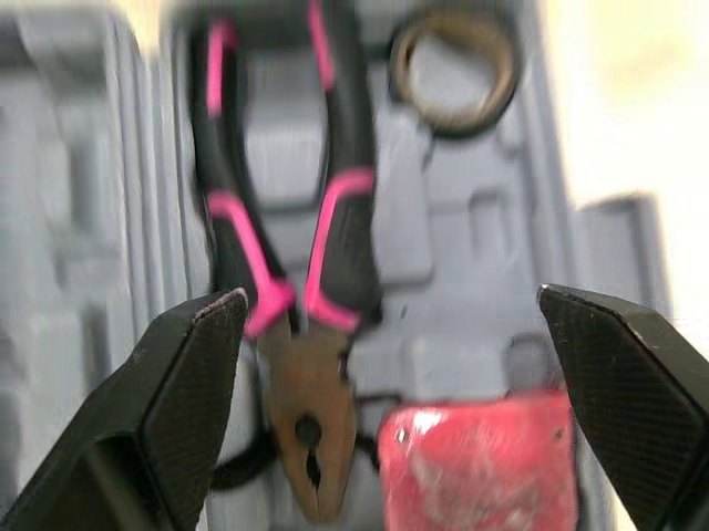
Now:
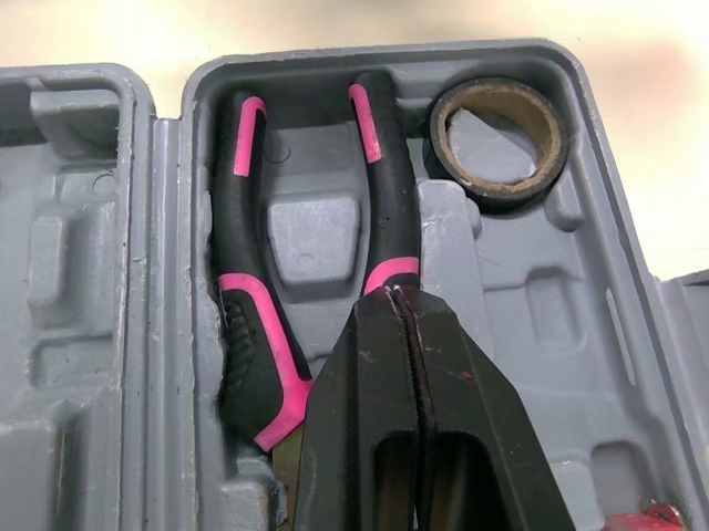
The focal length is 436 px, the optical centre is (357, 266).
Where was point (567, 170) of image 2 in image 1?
[514, 102]
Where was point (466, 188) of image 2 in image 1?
[422, 116]
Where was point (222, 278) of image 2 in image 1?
[206, 199]
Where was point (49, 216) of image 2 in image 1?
[53, 145]
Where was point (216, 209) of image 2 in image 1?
[197, 136]
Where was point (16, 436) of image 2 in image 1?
[51, 325]
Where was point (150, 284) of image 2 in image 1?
[145, 205]
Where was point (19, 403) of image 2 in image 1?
[49, 301]
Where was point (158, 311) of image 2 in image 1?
[154, 227]
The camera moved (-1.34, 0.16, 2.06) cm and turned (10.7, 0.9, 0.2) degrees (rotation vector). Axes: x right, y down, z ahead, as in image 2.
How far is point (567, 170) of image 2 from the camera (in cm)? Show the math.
Same point in image 1: (514, 102)
Lens distortion: small
Without the rotation = (514, 102) rotated by (-10.7, -0.9, -0.2) degrees = (498, 190)
Shift in x = 498 - 567 = -69 px
Pixels from centre = 498 - 357 = 141 px
Depth = (focal length * move right - pixels from centre * move ahead) / shift = (436 * (-1.34) - 141 * 2.06) / (-69) = (-584.24 - 290.46) / (-69) = -874.7 / (-69) = 12.7 cm
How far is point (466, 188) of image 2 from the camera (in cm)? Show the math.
Same point in image 1: (422, 116)
Lens distortion: small
Without the rotation = (422, 116) rotated by (-10.7, -0.9, -0.2) degrees = (412, 203)
Shift in x = 412 - 466 = -54 px
Pixels from centre = 412 - 357 = 55 px
Depth = (focal length * move right - pixels from centre * move ahead) / shift = (436 * (-1.34) - 55 * 2.06) / (-54) = (-584.24 - 113.3) / (-54) = -697.54 / (-54) = 12.9 cm
